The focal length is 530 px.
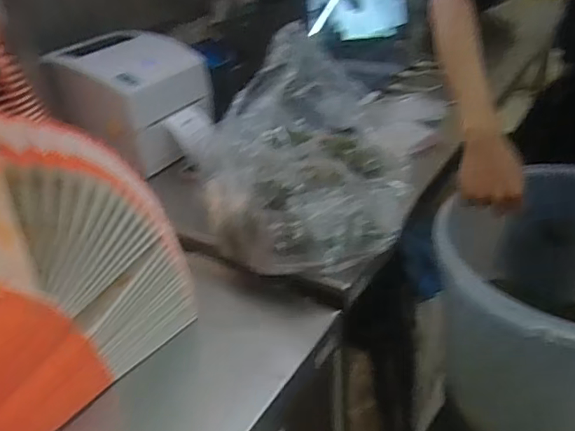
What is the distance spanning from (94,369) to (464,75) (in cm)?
57.0

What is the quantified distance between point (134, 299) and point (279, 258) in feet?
0.540

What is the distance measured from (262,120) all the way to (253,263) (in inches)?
8.09

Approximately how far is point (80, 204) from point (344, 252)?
0.290 meters

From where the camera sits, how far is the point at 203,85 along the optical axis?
0.854 m

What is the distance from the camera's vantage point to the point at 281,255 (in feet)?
1.960

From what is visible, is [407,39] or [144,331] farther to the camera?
[407,39]

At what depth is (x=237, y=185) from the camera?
2.038 ft

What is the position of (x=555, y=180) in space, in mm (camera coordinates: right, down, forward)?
(374, -49, 746)

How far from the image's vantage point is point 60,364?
1.494 ft

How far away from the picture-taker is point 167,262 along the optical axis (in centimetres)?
54.1

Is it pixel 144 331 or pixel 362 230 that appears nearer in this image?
pixel 144 331

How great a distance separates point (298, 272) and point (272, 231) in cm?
5.4

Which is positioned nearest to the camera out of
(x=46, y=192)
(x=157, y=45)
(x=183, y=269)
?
(x=46, y=192)

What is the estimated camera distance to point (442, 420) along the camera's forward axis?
758mm

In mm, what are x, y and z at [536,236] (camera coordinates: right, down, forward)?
(365, 30, 782)

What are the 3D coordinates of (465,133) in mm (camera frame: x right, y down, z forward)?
(232, -107, 695)

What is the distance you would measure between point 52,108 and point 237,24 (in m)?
0.543

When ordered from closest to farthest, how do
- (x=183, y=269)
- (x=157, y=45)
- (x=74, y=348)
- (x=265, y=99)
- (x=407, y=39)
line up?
(x=74, y=348)
(x=183, y=269)
(x=265, y=99)
(x=157, y=45)
(x=407, y=39)

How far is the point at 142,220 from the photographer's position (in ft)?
1.612

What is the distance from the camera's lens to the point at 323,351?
57.2 cm

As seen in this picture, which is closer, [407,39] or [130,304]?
[130,304]

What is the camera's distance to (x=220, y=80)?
102.5 centimetres
